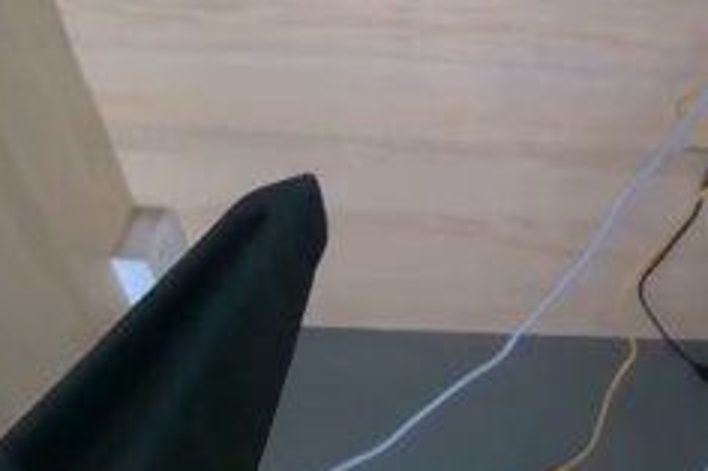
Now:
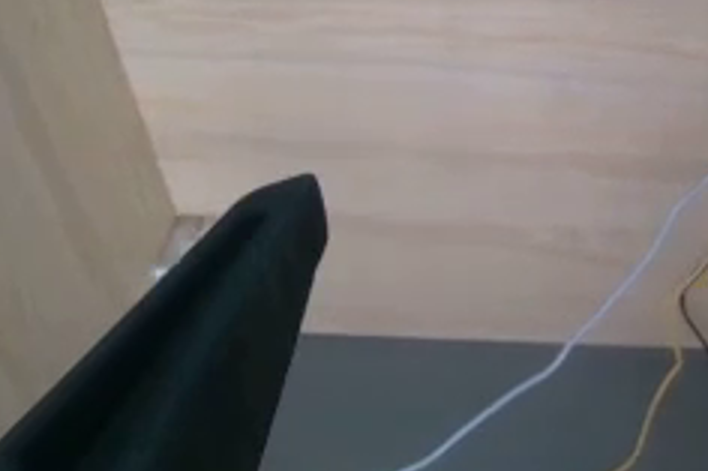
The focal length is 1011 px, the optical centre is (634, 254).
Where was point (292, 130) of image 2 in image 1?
[246, 121]
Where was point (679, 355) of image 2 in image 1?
[634, 345]
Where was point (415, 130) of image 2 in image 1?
[368, 120]
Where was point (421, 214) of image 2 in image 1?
[378, 205]
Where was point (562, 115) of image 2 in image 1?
[513, 105]
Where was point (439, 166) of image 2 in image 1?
[393, 156]
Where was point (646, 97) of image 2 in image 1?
[595, 86]
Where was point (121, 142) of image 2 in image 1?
[72, 132]
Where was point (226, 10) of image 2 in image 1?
[174, 1]
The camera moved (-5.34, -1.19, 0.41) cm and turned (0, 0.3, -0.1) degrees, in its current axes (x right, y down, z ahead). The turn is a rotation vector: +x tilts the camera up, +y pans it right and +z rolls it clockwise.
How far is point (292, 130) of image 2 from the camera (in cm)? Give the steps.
Same point in image 1: (246, 121)
Lens distortion: small
Without the rotation = (246, 121) rotated by (0, -0.3, 0.1) degrees = (240, 120)
Shift in x = 240 − 292 = -52 px
Pixels from centre = 240 − 634 = -394 px
Depth = (focal length × move right − pixels from centre × move ahead) ÷ shift = (1011 × (-5.34) − (-394) × 0.41) ÷ (-52) = (-5398.74 − (-161.54)) ÷ (-52) = -5237.2 ÷ (-52) = 100.7 cm
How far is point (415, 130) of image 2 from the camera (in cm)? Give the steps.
Same point in image 1: (368, 120)
Lens distortion: small
Without the rotation = (368, 120) rotated by (0, -0.3, 0.1) degrees = (363, 119)
Shift in x = 363 − 415 = -52 px
Pixels from centre = 363 − 634 = -271 px
Depth = (focal length × move right − pixels from centre × move ahead) ÷ shift = (1011 × (-5.34) − (-271) × 0.41) ÷ (-52) = (-5398.74 − (-111.11)) ÷ (-52) = -5287.63 ÷ (-52) = 101.7 cm
